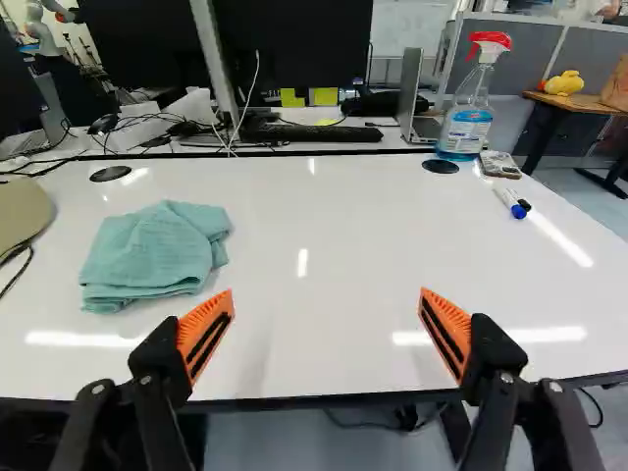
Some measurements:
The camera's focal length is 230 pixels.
Q1. Estimate the camera's range to the towel at 156,254.
A1. The towel at 156,254 sits about 287 mm away.

Q2. Estimate the camera's range to point 287,235.
A2. Point 287,235 sits about 382 mm away.

Q3. Estimate the camera's range to the spray bottle at 469,124.
A3. The spray bottle at 469,124 sits about 565 mm away.

Q4. Estimate the camera's range to point 573,218.
A4. Point 573,218 sits about 426 mm away.

Q5. Estimate the camera's range to the table at 314,226.
A5. The table at 314,226 sits about 404 mm away.

Q6. Estimate the camera's range to point 130,129.
A6. Point 130,129 sits about 683 mm away.

Q7. Work out how much farther point 414,228 lies from the camera than point 68,449 does.
A7. 322 mm farther.

